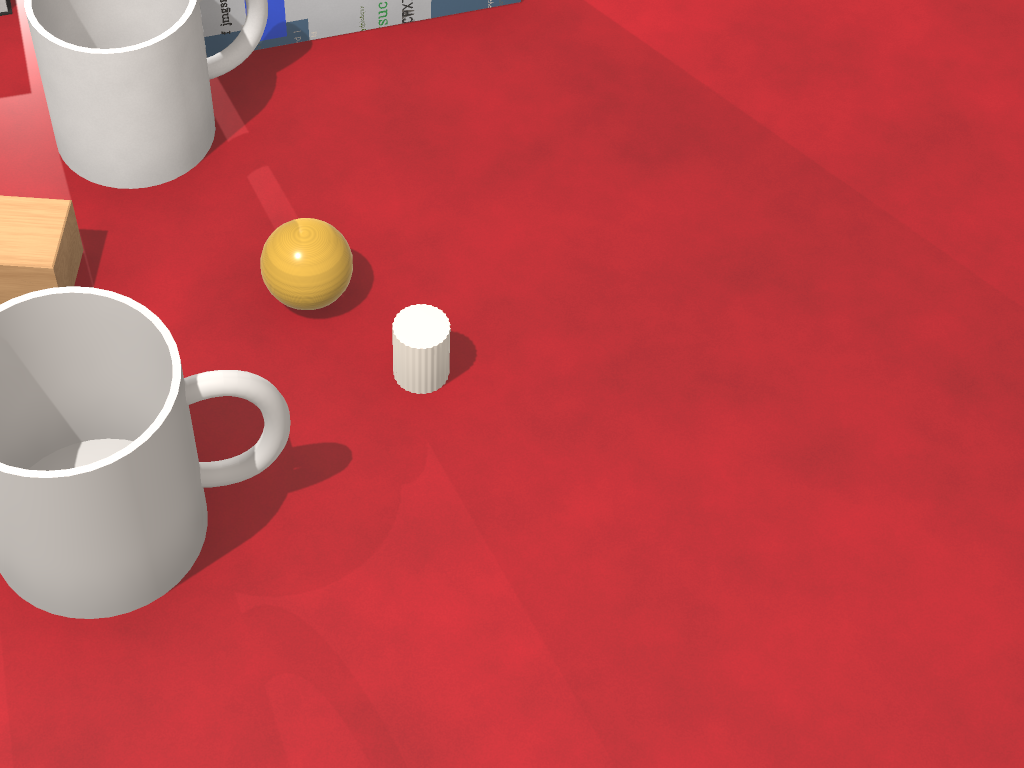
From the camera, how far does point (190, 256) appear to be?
779 mm

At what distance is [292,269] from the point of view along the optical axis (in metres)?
0.734

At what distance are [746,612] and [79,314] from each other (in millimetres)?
280

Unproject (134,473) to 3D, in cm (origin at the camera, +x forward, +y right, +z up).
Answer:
(60.8, -13.2, -3.1)

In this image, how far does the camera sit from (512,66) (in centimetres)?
86.1

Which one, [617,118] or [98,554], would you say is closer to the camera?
[98,554]

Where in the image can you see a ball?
[306,264]

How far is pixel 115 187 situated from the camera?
80.1 centimetres

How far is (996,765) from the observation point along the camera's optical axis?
64.8cm

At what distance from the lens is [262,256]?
29.34 inches

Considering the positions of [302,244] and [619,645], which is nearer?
[619,645]

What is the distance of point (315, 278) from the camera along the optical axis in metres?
0.736

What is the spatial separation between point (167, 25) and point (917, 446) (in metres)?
0.391

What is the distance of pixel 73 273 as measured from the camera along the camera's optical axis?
76.3 centimetres

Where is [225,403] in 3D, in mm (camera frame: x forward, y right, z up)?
(732, -120, -8)

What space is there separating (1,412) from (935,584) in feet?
1.219

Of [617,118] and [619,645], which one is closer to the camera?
[619,645]

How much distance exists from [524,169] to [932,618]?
0.284m
